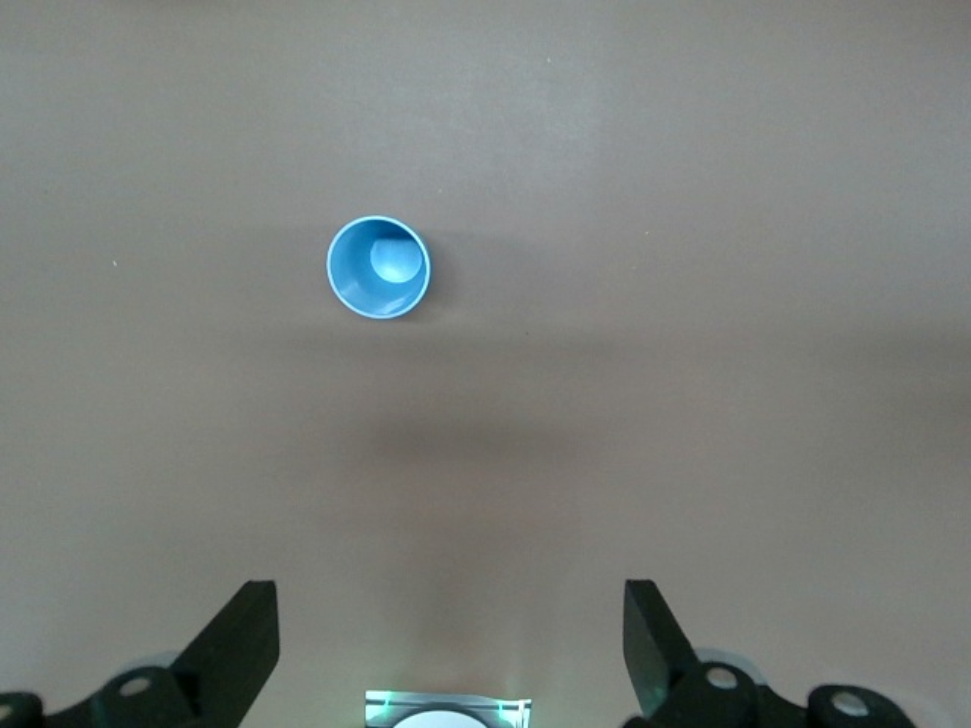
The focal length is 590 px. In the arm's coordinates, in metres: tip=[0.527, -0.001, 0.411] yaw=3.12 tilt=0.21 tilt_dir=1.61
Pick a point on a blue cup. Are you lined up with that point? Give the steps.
Blue cup: pixel (380, 264)
Spot straight below the gripper: (472, 307)
Gap right in the image ~ -0.086 m
Gap up in the image ~ 0.043 m
Image right, in the arm's axes = (cos(yaw), sin(yaw)) = (cos(3.12), sin(3.12)) = (-1.000, 0.022)
Image up, in the arm's axes = (-sin(yaw), cos(yaw)) = (-0.022, -1.000)
Move = gap right * image right + gap up * image up = -0.086 * (-1.000, 0.022) + 0.043 * (-0.022, -1.000) = (0.085, -0.045) m
Goal = tip + move = (0.527, -0.001) + (0.085, -0.045) = (0.612, -0.046) m
Length of the move = sqrt(0.085**2 + (-0.045)**2) = 0.096 m
Lined up (within 0.02 m)? 0.096 >= 0.02, so no
